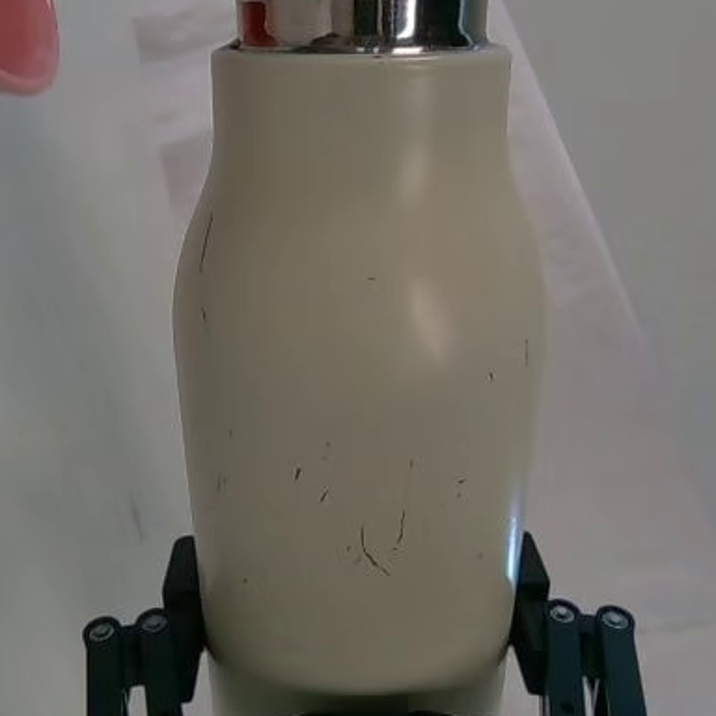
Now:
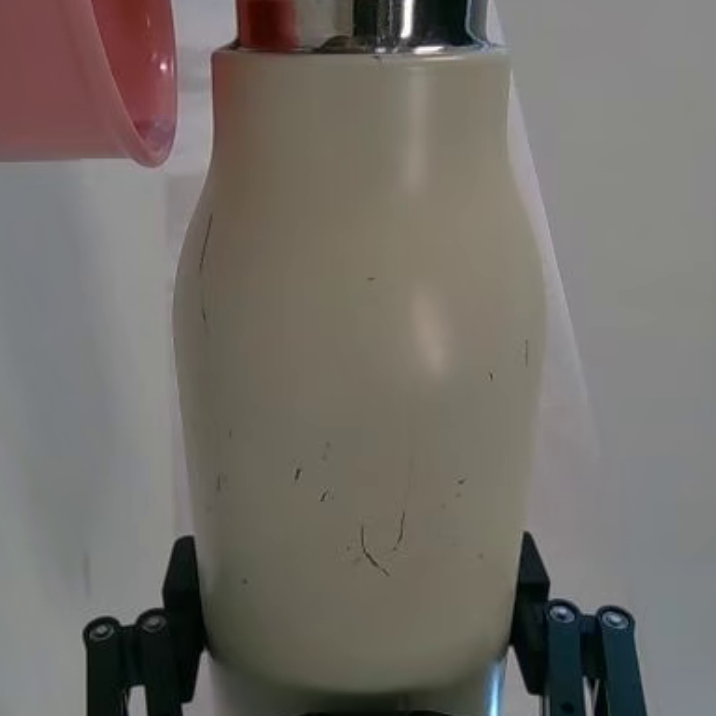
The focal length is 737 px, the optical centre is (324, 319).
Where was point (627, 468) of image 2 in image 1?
[676, 346]
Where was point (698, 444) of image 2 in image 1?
out of view
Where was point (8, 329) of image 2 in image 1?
[6, 307]
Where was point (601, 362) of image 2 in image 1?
[630, 244]
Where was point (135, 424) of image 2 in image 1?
[167, 385]
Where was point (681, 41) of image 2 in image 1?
out of view
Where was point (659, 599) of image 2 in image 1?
out of view
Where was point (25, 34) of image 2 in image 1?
out of view
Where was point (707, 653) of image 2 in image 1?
out of view
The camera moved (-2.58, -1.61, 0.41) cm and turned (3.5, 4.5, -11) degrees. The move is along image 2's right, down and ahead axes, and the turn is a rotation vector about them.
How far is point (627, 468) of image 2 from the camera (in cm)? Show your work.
Match in image 1: (676, 346)
Lens distortion: small
Corrected for the turn = (676, 346) rotated by (-3.5, -4.5, 11) degrees = (594, 449)
Parallax in x = 594 - 627 = -33 px
Pixels from centre = 594 - 324 = 270 px
Depth = (focal length * move right - pixels from centre * move ahead) / parallax = (737 * (-2.58) - 270 * 0.41) / (-33) = (-1901.46 - 110.7) / (-33) = -2012.16 / (-33) = 61.0 cm
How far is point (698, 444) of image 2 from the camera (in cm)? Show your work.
Match in image 1: out of view, so can't triangulate
Estimated depth ≈ 60.4 cm
